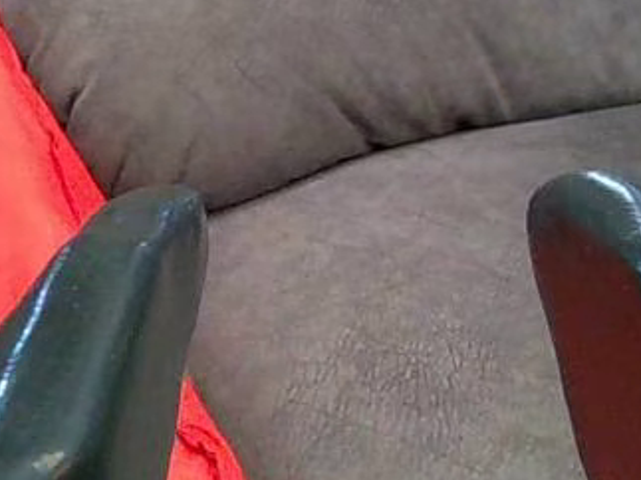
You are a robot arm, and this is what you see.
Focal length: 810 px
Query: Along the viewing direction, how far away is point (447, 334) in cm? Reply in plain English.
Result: Maybe 34.6 cm.
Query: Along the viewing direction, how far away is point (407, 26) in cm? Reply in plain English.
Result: I'd estimate 44.7 cm.
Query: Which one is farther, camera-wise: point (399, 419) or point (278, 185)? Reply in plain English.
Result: Point (278, 185) sits farther back.
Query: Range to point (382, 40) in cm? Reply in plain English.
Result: Point (382, 40) sits about 43.9 cm away.
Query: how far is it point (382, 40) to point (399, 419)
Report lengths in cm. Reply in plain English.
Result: Estimated: 21.4 cm.
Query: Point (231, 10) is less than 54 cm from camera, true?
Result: yes
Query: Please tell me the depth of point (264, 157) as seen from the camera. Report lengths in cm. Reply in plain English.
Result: About 42.3 cm from the camera.
